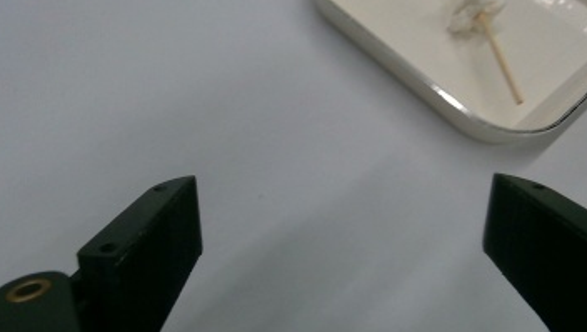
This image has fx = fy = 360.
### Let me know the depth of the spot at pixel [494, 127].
About 5.7 inches.

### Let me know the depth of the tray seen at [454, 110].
About 6.1 inches.

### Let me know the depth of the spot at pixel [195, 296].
About 5.1 inches.

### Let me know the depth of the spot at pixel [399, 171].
About 6.2 inches.

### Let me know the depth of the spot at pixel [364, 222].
About 5.7 inches.

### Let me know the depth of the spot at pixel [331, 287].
About 5.2 inches.

